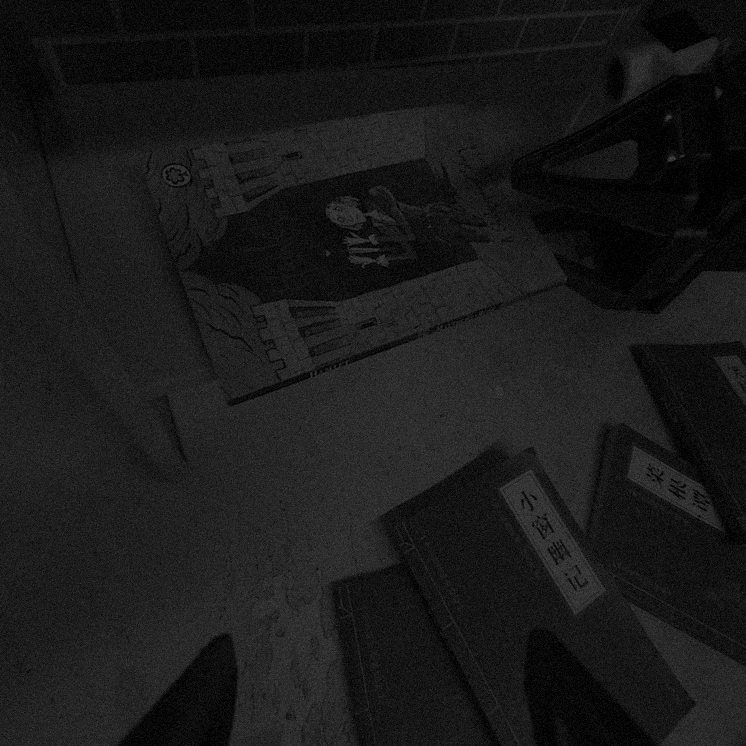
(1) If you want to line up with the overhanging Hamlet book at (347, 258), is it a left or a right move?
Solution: Left
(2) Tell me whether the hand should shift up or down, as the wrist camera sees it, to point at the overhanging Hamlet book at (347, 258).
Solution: Up
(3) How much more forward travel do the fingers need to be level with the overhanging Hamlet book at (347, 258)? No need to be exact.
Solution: Approximately 17 centimeters
